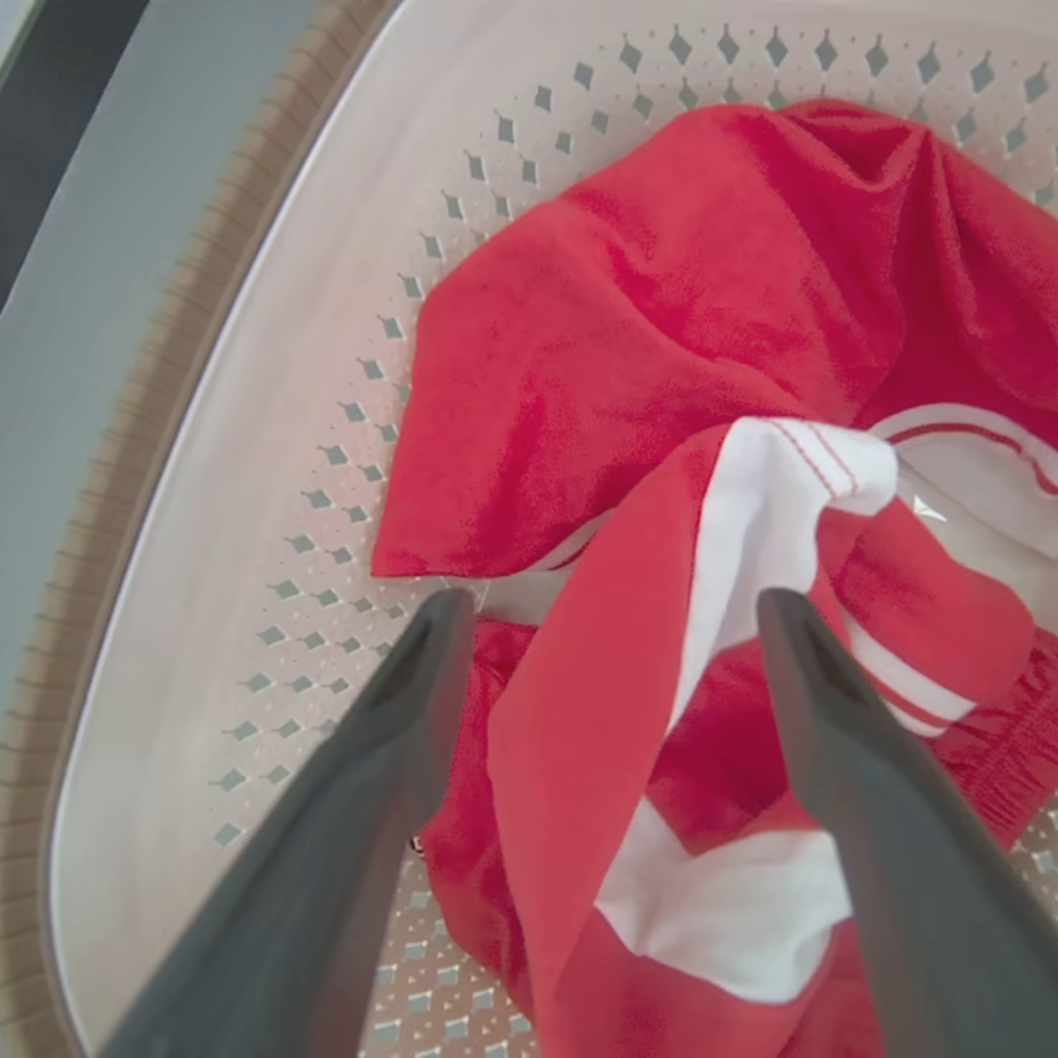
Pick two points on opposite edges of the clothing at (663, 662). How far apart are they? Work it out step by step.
True span ≈ 23.8 cm
Opposite edges: (464, 948), (1000, 181)
Span in pixels = √((1000 − 464)² + (948 − 181)²) = 936 px
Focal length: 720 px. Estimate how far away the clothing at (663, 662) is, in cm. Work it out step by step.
Depth = focal length × true span ÷ span in pixels = 720 × 23.8 ÷ 936 = 18.3 cm
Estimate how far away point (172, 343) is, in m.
0.136
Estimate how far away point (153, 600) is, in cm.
14.2
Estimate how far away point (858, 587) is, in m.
0.161
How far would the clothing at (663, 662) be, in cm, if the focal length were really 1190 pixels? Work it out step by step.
Depth = focal length × true span ÷ span in pixels = 1190 × 23.8 ÷ 936 = 30.3 cm
